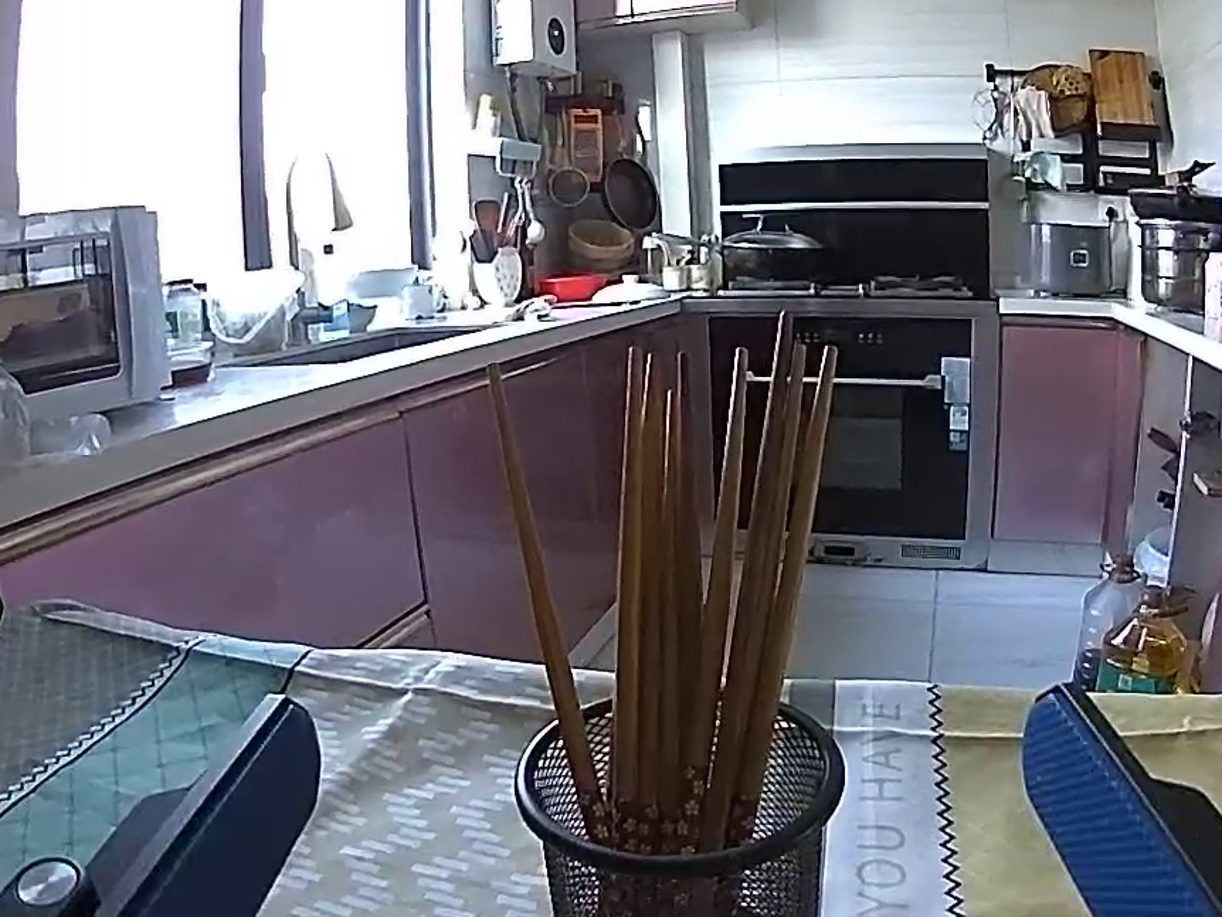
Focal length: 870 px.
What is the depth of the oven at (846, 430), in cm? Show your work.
Physical span ≈ 76.1 cm
Opposite edges: (842, 560), (851, 298)
Apparent span = sqrt((851 - 842)^2 + (560 - 298)^2) = 262 px
Distance = focal length * physical span / apparent span = 870 * 76.1 / 262 = 252.7 cm
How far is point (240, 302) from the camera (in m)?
1.53
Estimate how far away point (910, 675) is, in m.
1.87
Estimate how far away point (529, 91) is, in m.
2.62
